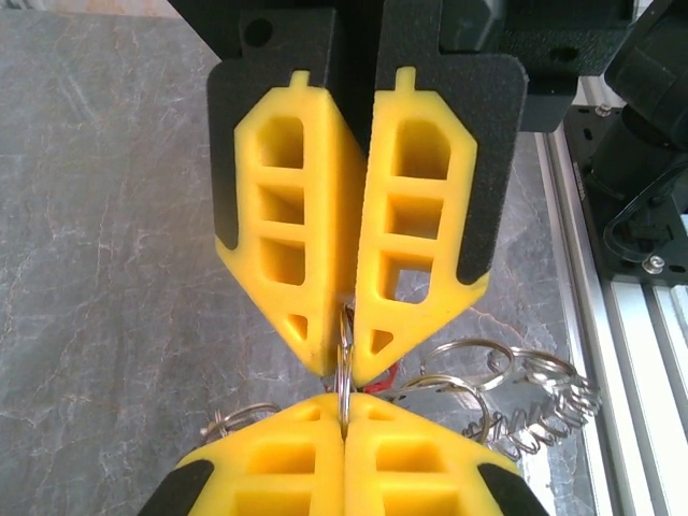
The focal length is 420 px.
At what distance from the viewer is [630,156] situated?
1.024 feet

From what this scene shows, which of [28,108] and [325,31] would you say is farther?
[28,108]

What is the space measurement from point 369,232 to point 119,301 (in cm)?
29.0

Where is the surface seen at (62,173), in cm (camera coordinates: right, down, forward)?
(-25.8, -8.0, 39.2)

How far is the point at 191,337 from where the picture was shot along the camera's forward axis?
29.7cm

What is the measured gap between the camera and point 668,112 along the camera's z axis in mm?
260

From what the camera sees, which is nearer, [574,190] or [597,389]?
[597,389]

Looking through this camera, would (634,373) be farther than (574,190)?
No

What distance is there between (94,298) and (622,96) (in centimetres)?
40.5

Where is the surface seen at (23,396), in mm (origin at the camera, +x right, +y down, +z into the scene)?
(-208, 90, 276)

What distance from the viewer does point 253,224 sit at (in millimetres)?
90

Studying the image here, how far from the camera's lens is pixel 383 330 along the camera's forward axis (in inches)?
3.39

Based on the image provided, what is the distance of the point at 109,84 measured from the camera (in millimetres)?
471

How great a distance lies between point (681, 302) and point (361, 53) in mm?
326

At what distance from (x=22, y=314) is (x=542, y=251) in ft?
1.304

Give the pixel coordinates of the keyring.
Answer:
(345,349)

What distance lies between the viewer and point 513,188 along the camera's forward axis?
1.202 ft

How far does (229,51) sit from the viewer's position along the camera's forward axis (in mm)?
106
